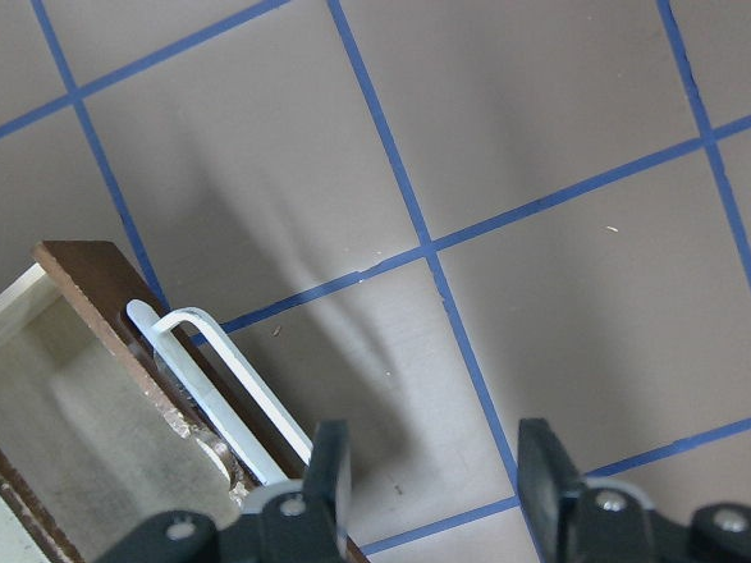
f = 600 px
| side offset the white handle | 16.0 centimetres to the left |
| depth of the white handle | 36.5 centimetres |
